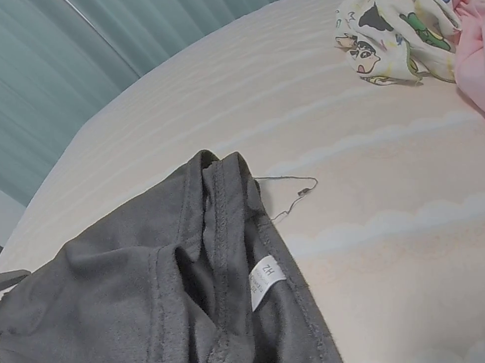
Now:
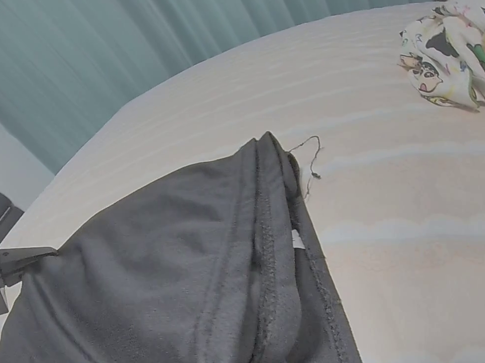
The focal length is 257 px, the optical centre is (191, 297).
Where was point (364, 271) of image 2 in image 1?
[311, 286]
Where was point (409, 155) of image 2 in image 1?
[351, 148]
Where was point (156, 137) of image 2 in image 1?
[112, 162]
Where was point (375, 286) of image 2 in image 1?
[323, 300]
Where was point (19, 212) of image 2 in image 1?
out of view
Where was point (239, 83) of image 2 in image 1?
[184, 92]
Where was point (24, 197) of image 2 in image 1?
out of view
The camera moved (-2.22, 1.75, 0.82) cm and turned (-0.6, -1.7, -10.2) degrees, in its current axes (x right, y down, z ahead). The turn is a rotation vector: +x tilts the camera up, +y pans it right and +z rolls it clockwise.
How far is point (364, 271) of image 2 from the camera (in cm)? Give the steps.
Match in image 1: (311, 286)
Lens distortion: too large to triangulate
Depth by eye ≈ 11.5 cm
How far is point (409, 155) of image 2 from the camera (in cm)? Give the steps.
Match in image 1: (351, 148)
Lens distortion: too large to triangulate
Depth by eye ≈ 13.2 cm
